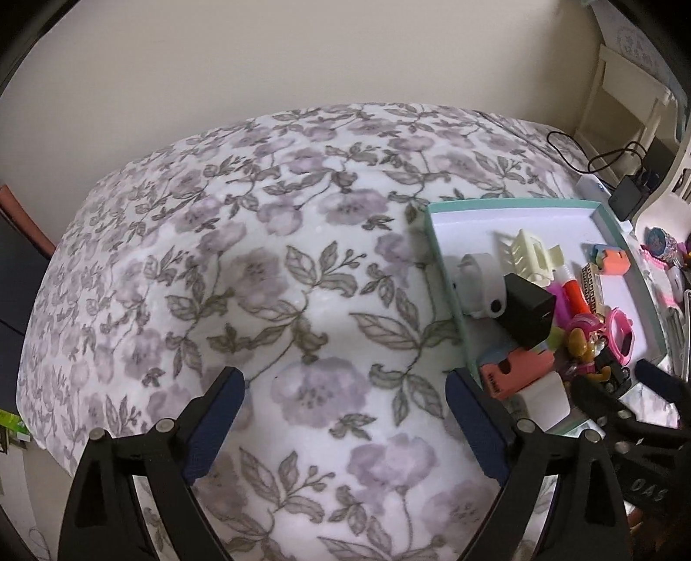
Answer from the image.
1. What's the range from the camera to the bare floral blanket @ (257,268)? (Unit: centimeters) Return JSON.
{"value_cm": 26.4}
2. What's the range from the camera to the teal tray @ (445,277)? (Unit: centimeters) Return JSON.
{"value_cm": 21.9}
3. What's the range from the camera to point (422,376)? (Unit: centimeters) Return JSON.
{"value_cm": 19.7}
